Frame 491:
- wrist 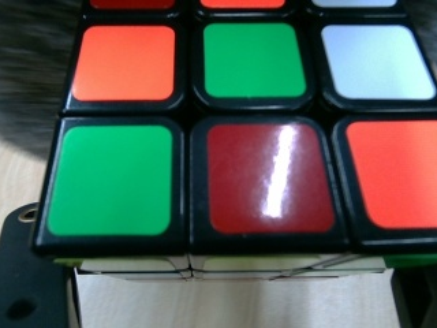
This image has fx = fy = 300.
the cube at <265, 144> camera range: 5 cm.
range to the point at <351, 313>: 15 cm.
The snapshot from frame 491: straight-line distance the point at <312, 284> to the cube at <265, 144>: 12 cm.
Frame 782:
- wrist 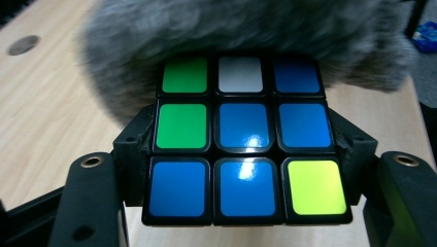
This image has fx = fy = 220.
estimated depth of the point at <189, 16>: 8 cm.
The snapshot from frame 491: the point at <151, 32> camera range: 6 cm.
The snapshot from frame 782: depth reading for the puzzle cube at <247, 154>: 7 cm.
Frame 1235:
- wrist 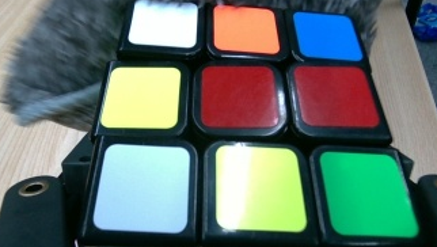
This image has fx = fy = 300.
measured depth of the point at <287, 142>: 7 cm.
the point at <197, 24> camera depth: 8 cm.
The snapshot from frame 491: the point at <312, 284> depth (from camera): 15 cm.
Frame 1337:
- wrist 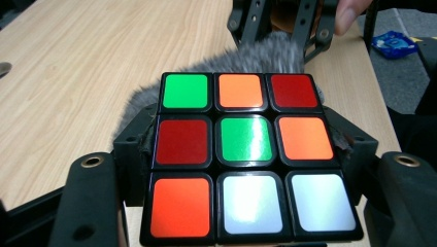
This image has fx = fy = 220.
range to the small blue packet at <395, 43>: 121 cm.
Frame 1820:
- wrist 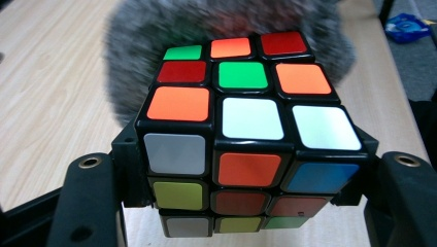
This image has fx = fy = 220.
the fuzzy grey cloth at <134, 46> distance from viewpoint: 10 cm.
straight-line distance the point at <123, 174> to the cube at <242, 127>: 4 cm.
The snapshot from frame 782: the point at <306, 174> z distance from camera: 7 cm.
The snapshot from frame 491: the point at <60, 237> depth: 5 cm.
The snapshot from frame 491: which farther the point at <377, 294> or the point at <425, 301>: The point at <377, 294>.
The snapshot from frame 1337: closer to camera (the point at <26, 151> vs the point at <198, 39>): The point at <26, 151>.
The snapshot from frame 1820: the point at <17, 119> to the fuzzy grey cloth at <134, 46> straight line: 24 cm.
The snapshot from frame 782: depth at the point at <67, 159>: 22 cm.
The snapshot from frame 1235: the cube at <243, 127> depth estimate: 7 cm.
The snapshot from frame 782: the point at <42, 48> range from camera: 34 cm.
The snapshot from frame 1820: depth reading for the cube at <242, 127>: 6 cm.
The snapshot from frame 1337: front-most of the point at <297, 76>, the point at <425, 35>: The point at <297, 76>.
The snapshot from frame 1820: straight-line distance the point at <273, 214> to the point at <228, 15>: 8 cm.
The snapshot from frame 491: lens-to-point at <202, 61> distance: 6 cm.
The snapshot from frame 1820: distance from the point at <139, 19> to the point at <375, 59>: 23 cm.
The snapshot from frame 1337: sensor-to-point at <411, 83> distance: 108 cm.
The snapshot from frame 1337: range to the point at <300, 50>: 15 cm.
